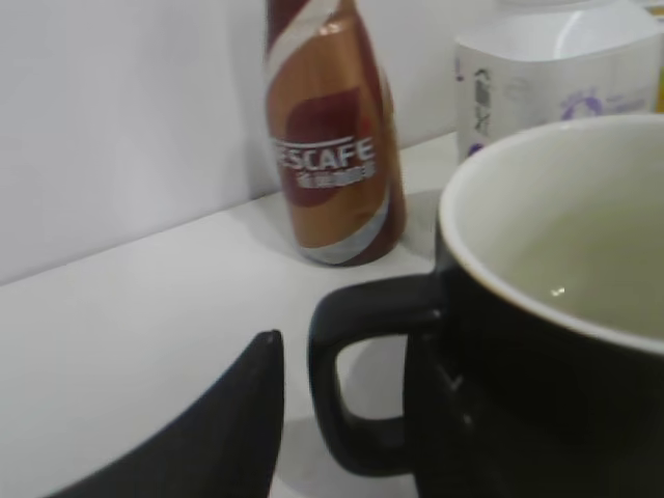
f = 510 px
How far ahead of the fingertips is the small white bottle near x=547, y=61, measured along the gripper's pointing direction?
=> 6.8 centimeters
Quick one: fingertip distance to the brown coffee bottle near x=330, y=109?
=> 11.6 centimeters
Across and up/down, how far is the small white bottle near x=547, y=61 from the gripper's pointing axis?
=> Right: 6.3 centimeters; up: 6.8 centimeters
